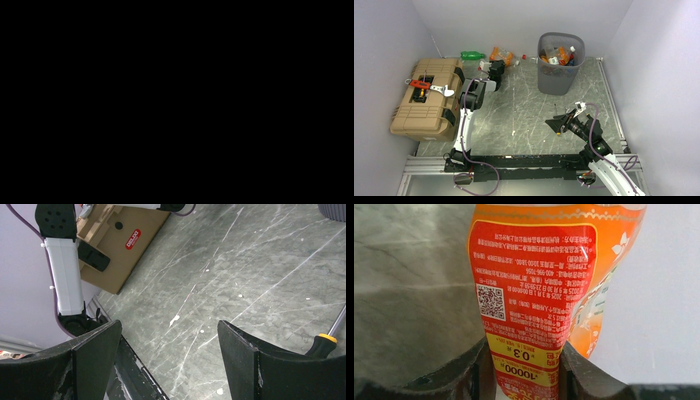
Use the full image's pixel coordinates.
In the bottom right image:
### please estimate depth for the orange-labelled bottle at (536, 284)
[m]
Roughly 0.09m from the viewpoint.

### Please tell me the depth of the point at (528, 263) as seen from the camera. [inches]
3in or so.

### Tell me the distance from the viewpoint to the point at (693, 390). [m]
Somewhere near 0.03m.

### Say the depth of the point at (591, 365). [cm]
The depth is 9cm.

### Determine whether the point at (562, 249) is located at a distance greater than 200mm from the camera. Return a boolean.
False

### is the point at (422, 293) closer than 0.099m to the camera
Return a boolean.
False

